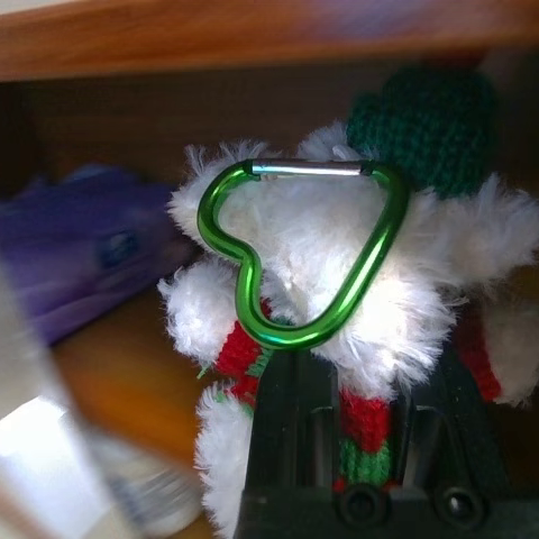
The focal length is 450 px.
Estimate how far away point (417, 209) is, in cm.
7.9
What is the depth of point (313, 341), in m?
0.078
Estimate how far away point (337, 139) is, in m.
0.087
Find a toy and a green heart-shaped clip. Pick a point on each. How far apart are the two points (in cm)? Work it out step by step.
Toy: pixel (468, 230), depth ≈ 8.1 cm
Green heart-shaped clip: pixel (270, 334), depth ≈ 7.9 cm
Gap across the image ≈ 4.0 cm
Depth gap = 8.1 - 7.9 = 0.2 cm
Distance = √(gap across the image² + depth gap²) = √(4.0² + 0.2²) = 4.0 cm
